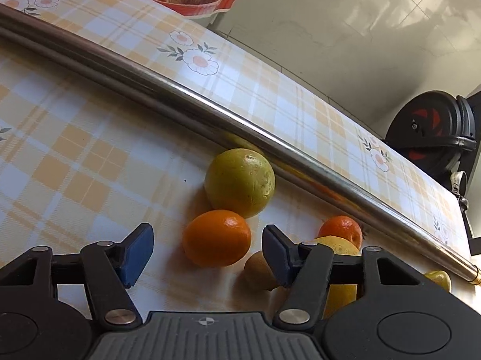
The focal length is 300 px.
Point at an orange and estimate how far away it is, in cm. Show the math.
Position in the image: (217, 239)
Edges: (181, 238), (251, 238)
Size in pixels = 251 − 181 = 70 px
True size ≈ 4.1 cm
Distance = focal length × true size ÷ size in pixels = 300 × 4.1 ÷ 70 = 17.6 cm
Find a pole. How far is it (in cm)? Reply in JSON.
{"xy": [94, 52], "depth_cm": 19.9}
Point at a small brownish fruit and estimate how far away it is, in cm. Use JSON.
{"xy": [258, 270], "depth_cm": 17.4}
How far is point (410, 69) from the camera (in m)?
1.14
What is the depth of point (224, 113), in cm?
21.8
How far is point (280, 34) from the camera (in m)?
1.21
